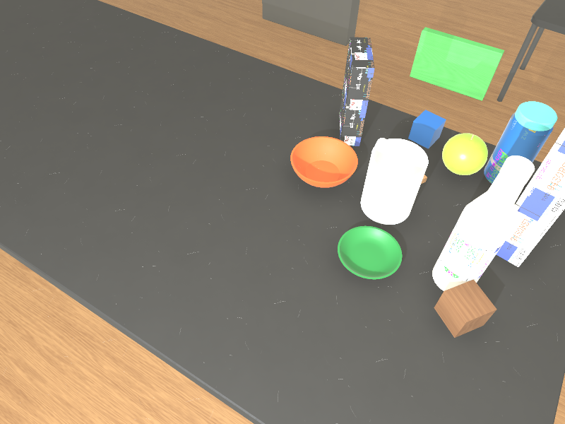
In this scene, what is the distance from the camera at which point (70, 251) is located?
675 mm

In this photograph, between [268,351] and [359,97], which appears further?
[359,97]

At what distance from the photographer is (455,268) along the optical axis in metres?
0.59

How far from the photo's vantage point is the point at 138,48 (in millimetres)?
1033

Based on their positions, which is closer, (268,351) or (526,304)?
(268,351)

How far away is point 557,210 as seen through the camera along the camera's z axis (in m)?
0.57

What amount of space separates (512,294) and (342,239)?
0.832ft

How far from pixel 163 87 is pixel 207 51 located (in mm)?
160

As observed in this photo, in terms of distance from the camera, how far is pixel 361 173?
78.5 cm

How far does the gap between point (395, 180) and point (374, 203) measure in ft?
0.22

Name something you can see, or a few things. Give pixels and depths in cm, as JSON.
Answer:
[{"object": "bowl", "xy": [323, 161], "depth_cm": 79.8}, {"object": "jar", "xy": [522, 136], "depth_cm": 67.7}]

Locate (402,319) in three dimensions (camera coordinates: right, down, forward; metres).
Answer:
(0.165, 0.147, 0.610)

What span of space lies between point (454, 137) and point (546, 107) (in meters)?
0.14

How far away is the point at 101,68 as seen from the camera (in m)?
0.98

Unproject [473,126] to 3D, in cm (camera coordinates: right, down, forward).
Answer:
(97.6, -43.8, 226.8)

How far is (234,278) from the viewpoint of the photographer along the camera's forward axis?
0.65 meters

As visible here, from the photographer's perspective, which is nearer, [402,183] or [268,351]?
[268,351]

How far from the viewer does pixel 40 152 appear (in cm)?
80.9
